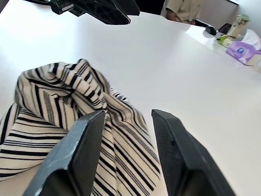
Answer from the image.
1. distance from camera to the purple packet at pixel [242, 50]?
~60.1 cm
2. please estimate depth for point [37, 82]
~15.1 cm
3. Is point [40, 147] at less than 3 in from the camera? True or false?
false
